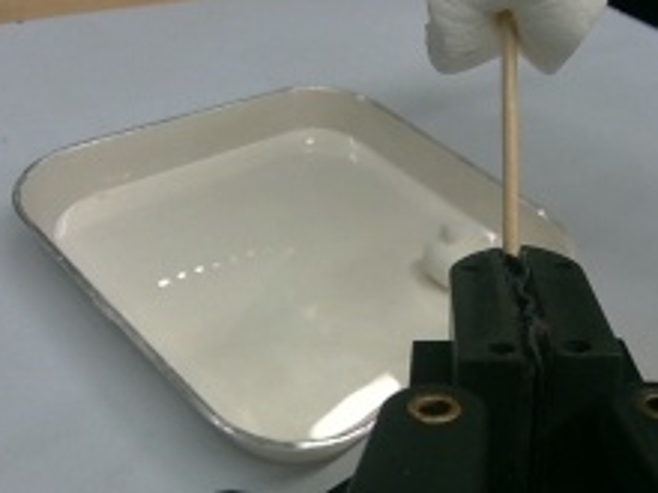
### What distance is there between the spot at <154, 138> and the spot at <599, 177>? Report lengths in mm.
Roughly 204 mm.

### i need the depth for the spot at <599, 177>
Report lengths in mm.
Roughly 309 mm.

### Please report how much more distance separates the camera from the spot at <605, 25> than from the spot at <154, 138>. Report lengths in mm.
Roughly 216 mm.

### What's the length of the vector from the spot at <414, 491> to the spot at <533, 94>? Report lengths in mm.
Roughly 348 mm.

### Give the depth of the spot at <533, 94> relative to the camera. Report lengths in mm.
Roughly 369 mm.

### At what distance from the camera does the spot at <414, 491> appear? Report lengths in mm.
Roughly 59 mm.

### Give the depth of the spot at <647, 324> relative to the camera. Report lengths in mm.
Roughly 231 mm.

